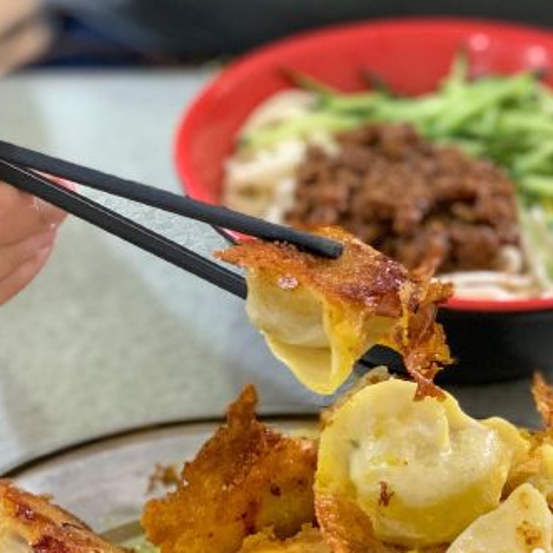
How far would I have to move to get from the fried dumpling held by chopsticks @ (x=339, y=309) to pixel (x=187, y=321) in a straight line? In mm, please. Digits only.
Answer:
231
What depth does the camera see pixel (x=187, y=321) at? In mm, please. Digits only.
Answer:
679
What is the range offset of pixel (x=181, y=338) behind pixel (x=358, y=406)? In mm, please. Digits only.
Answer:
204
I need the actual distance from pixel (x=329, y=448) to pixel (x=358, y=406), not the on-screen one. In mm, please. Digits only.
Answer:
14
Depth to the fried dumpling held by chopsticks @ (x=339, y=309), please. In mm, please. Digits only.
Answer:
456
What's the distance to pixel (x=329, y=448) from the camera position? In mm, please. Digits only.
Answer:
465
